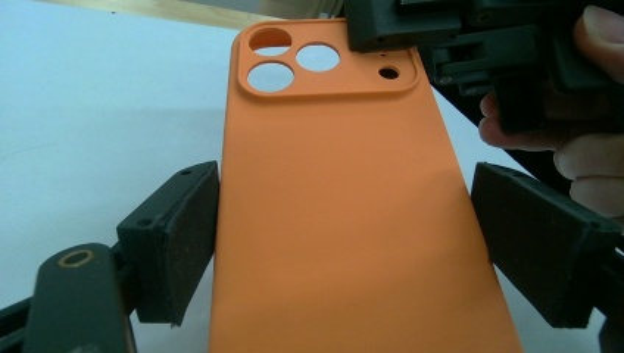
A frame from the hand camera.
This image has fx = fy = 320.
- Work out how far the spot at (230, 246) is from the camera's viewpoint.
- 79 mm.
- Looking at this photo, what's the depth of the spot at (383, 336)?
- 69 mm.
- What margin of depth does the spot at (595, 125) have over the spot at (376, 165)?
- 67 mm.
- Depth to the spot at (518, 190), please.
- 74 mm.
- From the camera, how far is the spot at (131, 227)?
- 60 mm.
